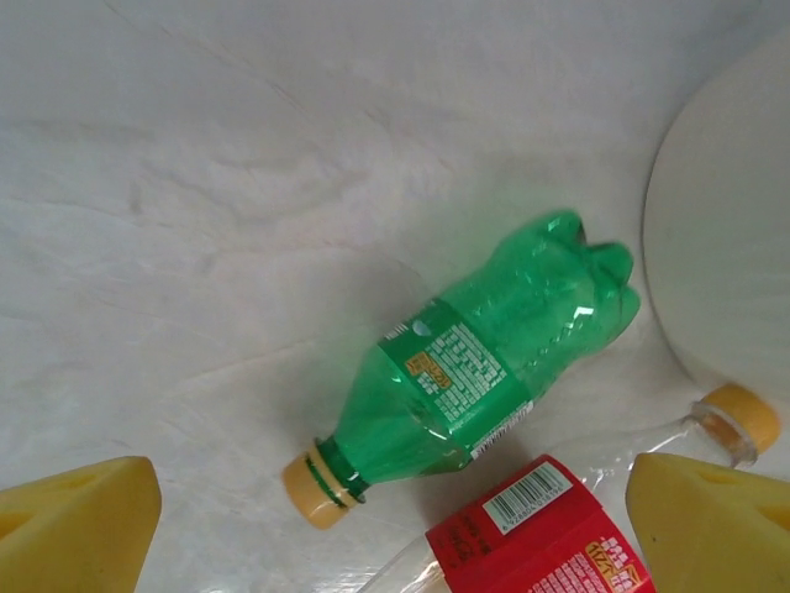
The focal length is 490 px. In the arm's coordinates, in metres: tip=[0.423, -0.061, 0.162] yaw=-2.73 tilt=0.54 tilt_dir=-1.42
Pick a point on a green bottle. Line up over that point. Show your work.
Green bottle: pixel (483, 352)
Going straight down, the gripper lands at: (350, 403)
Gap right in the picture ≈ 0.047 m
Gap up in the picture ≈ 0.020 m
Picture right, in the arm's axes = (cos(yaw), sin(yaw)) = (cos(-2.73), sin(-2.73)) = (-0.916, -0.400)
Picture up, in the arm's axes = (-sin(yaw), cos(yaw)) = (0.400, -0.916)
Move = gap right · picture right + gap up · picture up = 0.047 · (-0.916, -0.400) + 0.020 · (0.400, -0.916) = (-0.035, -0.037) m
New position = tip + move = (0.423, -0.061) + (-0.035, -0.037) = (0.388, -0.098) m
Distance to move = √((-0.035)² + (-0.037)²) = 0.051 m
Lined up before the move (within 0.02 m)? 0.051 ≥ 0.02, so no
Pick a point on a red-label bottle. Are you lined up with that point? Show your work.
Red-label bottle: pixel (542, 531)
Going straight down, the gripper lands at: (350, 403)
Gap right in the picture ≈ 0.070 m
Gap up in the picture ≈ -0.047 m
Picture right, in the arm's axes = (cos(yaw), sin(yaw)) = (cos(-2.73), sin(-2.73)) = (-0.916, -0.400)
Picture up, in the arm's axes = (-sin(yaw), cos(yaw)) = (0.400, -0.916)
Move = gap right · picture right + gap up · picture up = 0.070 · (-0.916, -0.400) + (-0.047) · (0.400, -0.916) = (-0.083, 0.015) m
New position = tip + move = (0.423, -0.061) + (-0.083, 0.015) = (0.340, -0.046) m
Distance to move = √((-0.083)² + 0.015²) = 0.084 m
Lined up (within 0.02 m)? 0.084 ≥ 0.02, so no
